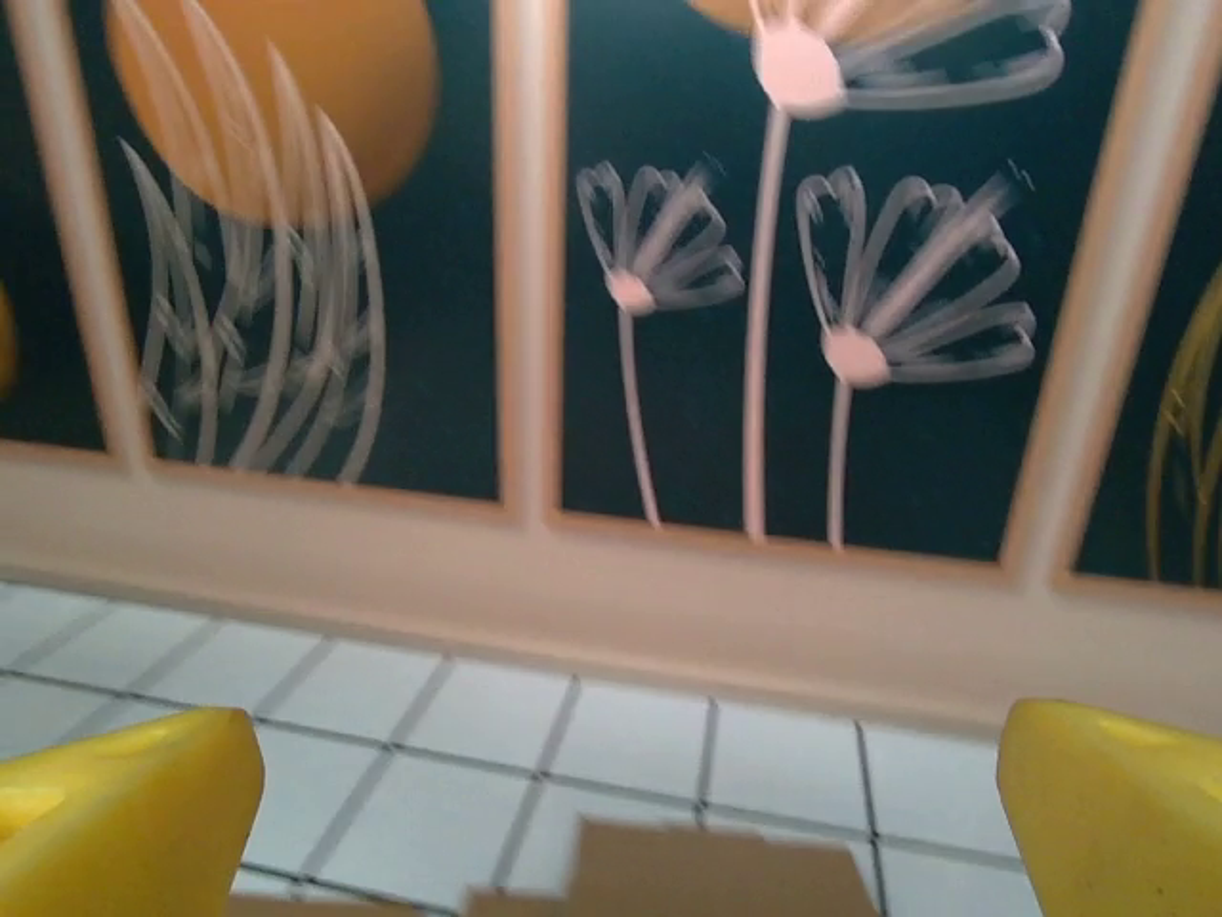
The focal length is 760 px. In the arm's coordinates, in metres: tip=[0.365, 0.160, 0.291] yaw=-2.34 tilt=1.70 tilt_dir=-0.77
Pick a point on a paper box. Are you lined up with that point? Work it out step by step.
Paper box: pixel (726, 877)
Where the gripper would land if it went straight down: below the picture
Error right in the picture ≈ 0.065 m
Error up in the picture ≈ 0.232 m
Picture right, in the arm's axes = (cos(yaw), sin(yaw)) = (cos(-2.34), sin(-2.34)) = (-0.696, -0.718)
Picture up, in the arm's axes = (-sin(yaw), cos(yaw)) = (0.718, -0.696)
Move = error right × picture right + error up × picture up = 0.065 × (-0.696, -0.718) + 0.232 × (0.718, -0.696) = (0.121, -0.208) m
Target = tip + move = (0.365, 0.160) + (0.121, -0.208) = (0.486, -0.048) m
Distance to move = √(0.121² + (-0.208)²) = 0.241 m
Lined up (within 0.02 m)? 0.241 ≥ 0.02, so no
